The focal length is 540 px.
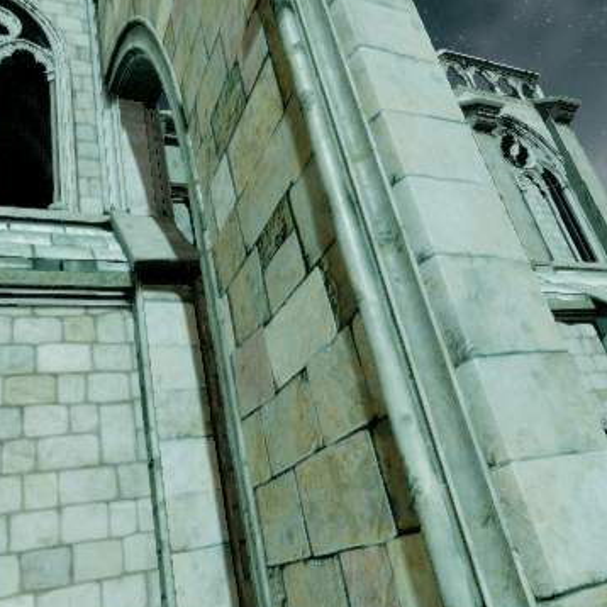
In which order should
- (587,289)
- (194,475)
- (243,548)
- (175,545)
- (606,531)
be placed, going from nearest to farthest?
(606,531), (175,545), (194,475), (243,548), (587,289)

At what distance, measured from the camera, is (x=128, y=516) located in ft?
16.3

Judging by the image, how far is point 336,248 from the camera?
235 centimetres

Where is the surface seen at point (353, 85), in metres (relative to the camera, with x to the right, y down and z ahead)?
(0.20, -0.93, 2.40)

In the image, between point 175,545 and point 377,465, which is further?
point 175,545

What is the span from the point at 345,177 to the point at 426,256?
519 millimetres

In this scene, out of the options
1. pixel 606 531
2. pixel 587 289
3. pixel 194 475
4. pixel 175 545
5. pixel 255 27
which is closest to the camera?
pixel 606 531

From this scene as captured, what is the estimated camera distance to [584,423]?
1.91 meters

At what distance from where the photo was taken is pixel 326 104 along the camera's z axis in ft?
8.07

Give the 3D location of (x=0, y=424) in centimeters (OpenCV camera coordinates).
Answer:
(-286, 114, 484)

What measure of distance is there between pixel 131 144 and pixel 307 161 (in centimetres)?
582

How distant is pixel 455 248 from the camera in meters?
2.06

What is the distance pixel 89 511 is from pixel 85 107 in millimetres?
5992

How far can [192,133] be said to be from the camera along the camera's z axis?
4.20 meters

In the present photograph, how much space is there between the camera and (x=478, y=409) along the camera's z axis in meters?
1.79

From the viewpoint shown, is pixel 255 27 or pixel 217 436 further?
pixel 217 436

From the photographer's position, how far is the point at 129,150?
24.8ft

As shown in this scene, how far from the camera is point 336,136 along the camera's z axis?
238cm

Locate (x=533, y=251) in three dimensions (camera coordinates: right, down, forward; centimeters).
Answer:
(466, -104, 1166)

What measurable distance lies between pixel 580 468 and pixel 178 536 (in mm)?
3931

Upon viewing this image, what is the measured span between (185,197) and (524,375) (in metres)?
7.63

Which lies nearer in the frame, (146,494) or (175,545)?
(175,545)

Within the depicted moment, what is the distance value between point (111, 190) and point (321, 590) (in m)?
6.29
